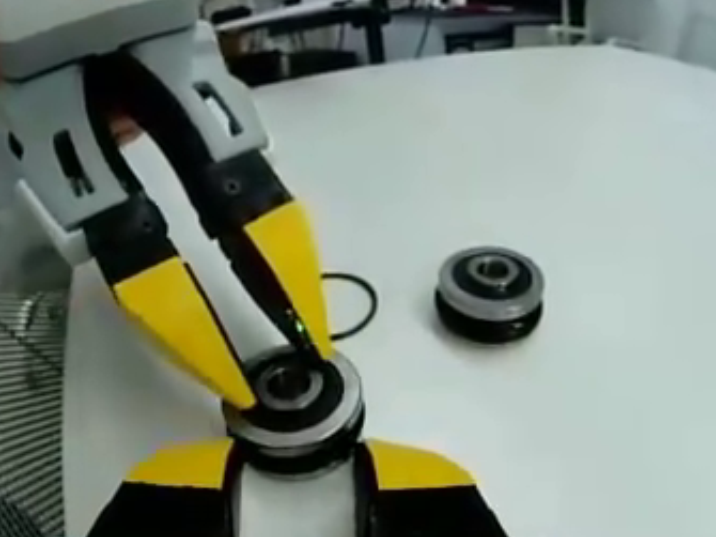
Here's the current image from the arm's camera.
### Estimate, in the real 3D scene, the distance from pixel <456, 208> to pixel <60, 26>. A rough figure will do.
Just about 21 centimeters.

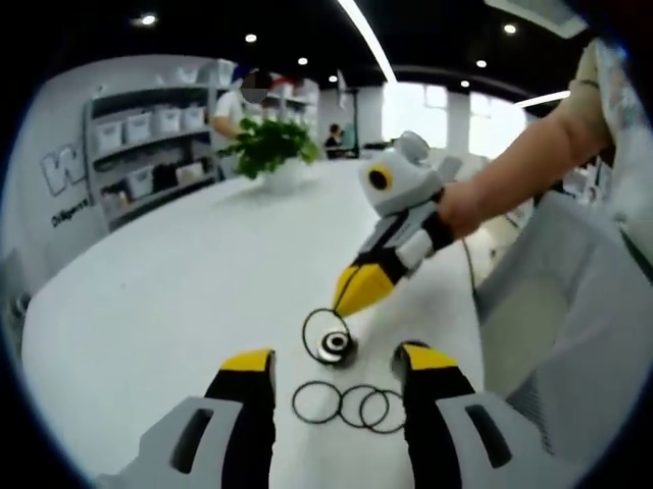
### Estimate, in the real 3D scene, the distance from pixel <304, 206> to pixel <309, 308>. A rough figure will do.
Just about 40 centimeters.

